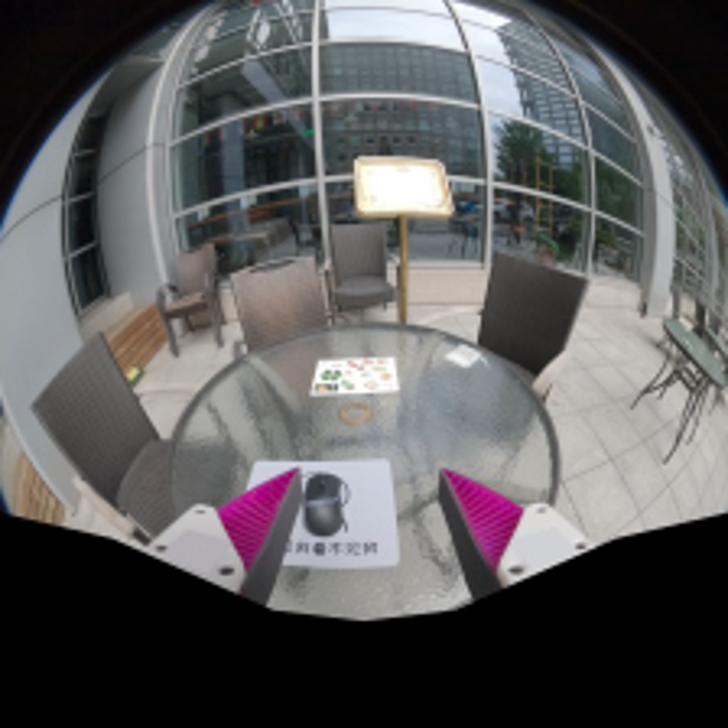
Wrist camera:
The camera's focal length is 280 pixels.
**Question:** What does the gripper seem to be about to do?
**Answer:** Possibly pick up or move the mouse

**Question:** What's the distance between the mouse at (333,502) and the white sheet at (372,511)? [meters]
**Answer:** 0.07 meters

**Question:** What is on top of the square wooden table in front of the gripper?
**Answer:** The table in front of the gripper is round and glass-topped, not square and wooden, and it holds a computer mouse, a mat, a ring-shaped item and some papers.

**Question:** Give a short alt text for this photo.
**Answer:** Gripper over a round glass patio table

